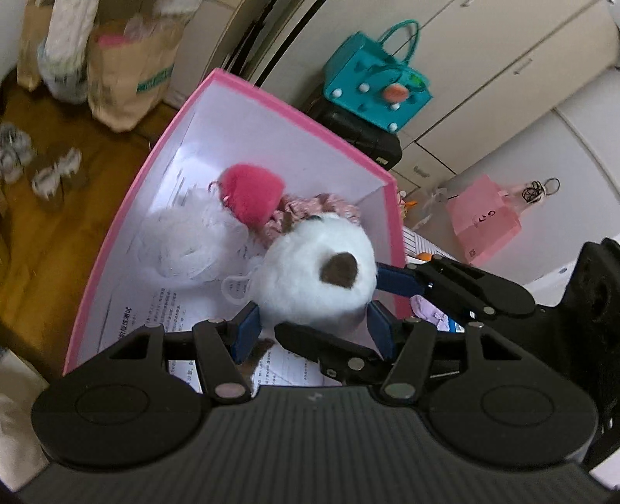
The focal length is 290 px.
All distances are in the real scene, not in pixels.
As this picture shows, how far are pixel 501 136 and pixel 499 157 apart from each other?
10.7 cm

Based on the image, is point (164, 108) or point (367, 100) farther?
point (164, 108)

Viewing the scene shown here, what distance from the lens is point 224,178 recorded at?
26.7cm

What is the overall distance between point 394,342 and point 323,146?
19.7 cm

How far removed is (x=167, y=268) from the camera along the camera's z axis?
7.76 inches

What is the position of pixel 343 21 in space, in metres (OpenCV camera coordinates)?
(0.095, -0.669, 0.704)

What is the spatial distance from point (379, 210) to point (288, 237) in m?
0.158

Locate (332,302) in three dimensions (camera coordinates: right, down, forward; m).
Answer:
(0.009, 0.029, 0.134)

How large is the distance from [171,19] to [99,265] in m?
0.974

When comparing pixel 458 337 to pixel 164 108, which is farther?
pixel 164 108

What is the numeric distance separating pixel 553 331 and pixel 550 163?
1.191 m

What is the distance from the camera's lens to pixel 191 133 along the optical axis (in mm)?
245

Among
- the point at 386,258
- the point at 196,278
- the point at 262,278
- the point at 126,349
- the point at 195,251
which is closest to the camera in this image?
the point at 126,349

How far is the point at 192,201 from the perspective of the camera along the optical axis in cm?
20.8

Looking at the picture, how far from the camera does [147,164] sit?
13.3cm

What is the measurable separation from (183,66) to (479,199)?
51.89 inches

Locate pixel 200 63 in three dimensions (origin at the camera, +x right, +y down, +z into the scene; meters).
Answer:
(-0.433, -0.677, 0.909)

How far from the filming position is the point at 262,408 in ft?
0.170

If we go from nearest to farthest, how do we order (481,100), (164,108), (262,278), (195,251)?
(262,278) → (195,251) → (481,100) → (164,108)

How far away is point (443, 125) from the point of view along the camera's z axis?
1.042 meters

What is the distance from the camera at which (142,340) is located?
79 mm

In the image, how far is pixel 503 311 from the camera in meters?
0.140

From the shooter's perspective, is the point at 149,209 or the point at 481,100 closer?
the point at 149,209
